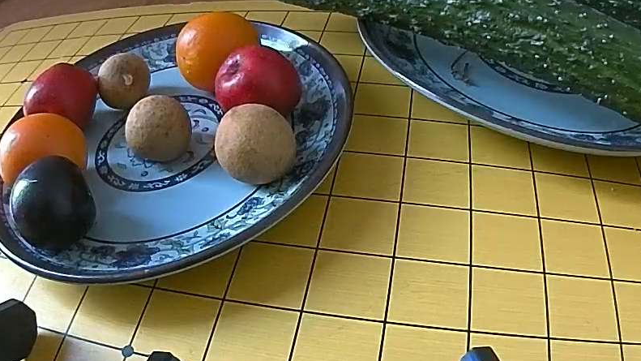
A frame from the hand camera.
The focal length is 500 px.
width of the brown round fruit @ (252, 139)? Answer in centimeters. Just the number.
2.6
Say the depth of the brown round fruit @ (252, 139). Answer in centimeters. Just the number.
15.1
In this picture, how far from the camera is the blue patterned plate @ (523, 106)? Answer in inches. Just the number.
7.3
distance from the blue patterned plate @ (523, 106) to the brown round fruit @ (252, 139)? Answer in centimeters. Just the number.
10.9
